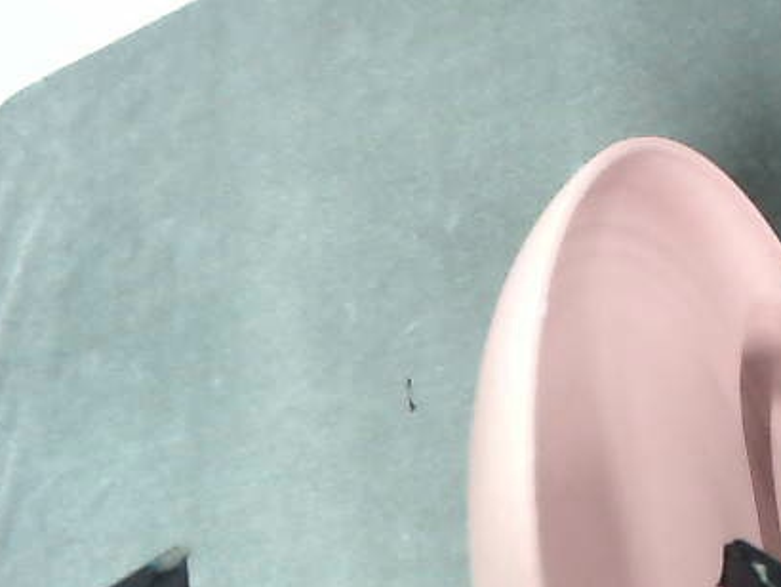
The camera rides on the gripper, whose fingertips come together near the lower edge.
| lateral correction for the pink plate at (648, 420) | right |
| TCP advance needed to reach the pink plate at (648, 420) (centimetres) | 9.4 |
